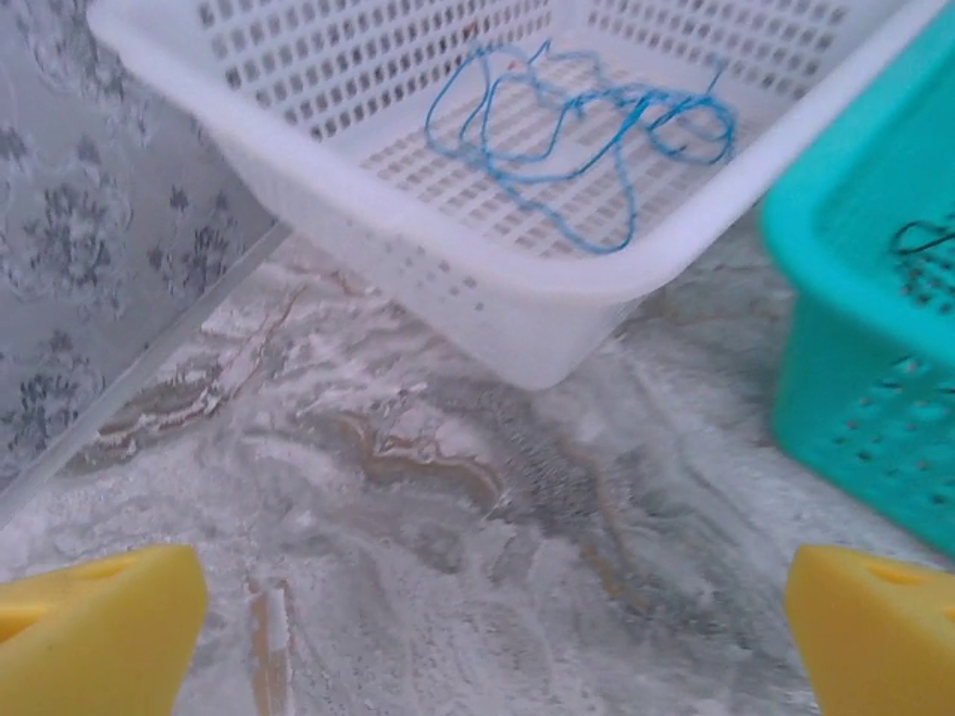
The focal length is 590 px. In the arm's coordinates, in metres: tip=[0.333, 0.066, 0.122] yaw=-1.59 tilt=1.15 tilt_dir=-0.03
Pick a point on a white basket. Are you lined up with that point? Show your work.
White basket: at (314, 93)
Going straight down, the gripper lands at: (485, 706)
Offset right in the picture ≈ -0.094 m
Offset up in the picture ≈ 0.281 m
Picture right, in the arm's axes = (cos(yaw), sin(yaw)) = (cos(-1.59), sin(-1.59)) = (-0.019, -1.000)
Picture up, in the arm's axes = (-sin(yaw), cos(yaw)) = (1.000, -0.019)
Move = offset right · picture right + offset up · picture up = -0.094 · (-0.019, -1.000) + 0.281 · (1.000, -0.019) = (0.283, 0.089) m
New position = tip + move = (0.333, 0.066) + (0.283, 0.089) = (0.616, 0.155) m
Length of the move = √(0.283² + 0.089²) = 0.297 m
Lined up (within 0.02 m)? 0.297 ≥ 0.02, so no
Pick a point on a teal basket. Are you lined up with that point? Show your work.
Teal basket: at (884, 388)
Going straight down, the gripper lands at: (485, 706)
Offset right in the picture ≈ 0.108 m
Offset up in the picture ≈ 0.063 m
Picture right, in the arm's axes = (cos(yaw), sin(yaw)) = (cos(-1.59), sin(-1.59)) = (-0.019, -1.000)
Picture up, in the arm's axes = (-sin(yaw), cos(yaw)) = (1.000, -0.019)
Move = offset right · picture right + offset up · picture up = 0.108 · (-0.019, -1.000) + 0.063 · (1.000, -0.019) = (0.061, -0.109) m
New position = tip + move = (0.333, 0.066) + (0.061, -0.109) = (0.394, -0.043) m
Length of the move = √(0.061² + (-0.109)²) = 0.125 m
Lined up (within 0.02 m)? 0.125 ≥ 0.02, so no
